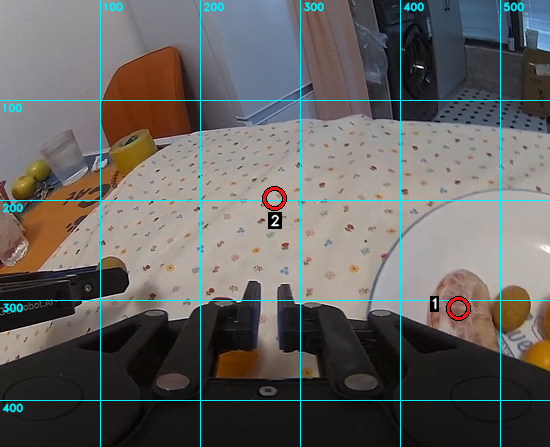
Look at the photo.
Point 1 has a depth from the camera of 156 millimeters.
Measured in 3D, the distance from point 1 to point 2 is 213 millimeters.
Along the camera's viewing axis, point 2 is 326 millimeters out.
